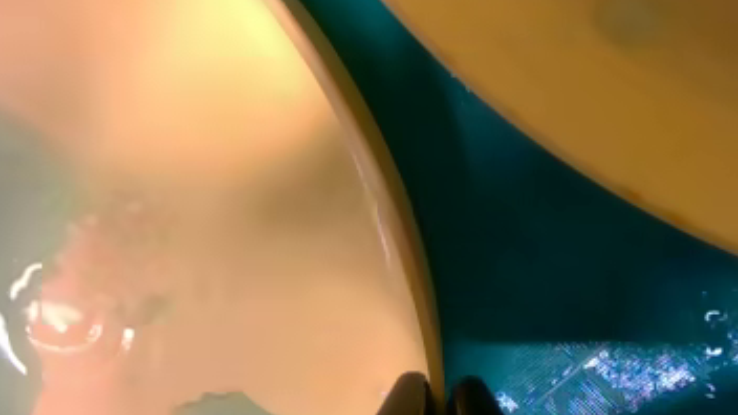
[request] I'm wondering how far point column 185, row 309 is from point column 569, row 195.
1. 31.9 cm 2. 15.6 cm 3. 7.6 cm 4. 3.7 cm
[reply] 3
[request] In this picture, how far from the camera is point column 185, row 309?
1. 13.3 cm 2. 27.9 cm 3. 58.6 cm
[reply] 1
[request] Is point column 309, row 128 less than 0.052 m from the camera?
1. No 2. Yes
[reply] 1
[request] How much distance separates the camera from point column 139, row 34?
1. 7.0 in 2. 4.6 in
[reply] 2
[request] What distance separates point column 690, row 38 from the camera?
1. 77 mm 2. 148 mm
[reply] 1
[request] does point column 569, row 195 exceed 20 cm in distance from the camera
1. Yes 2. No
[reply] 2
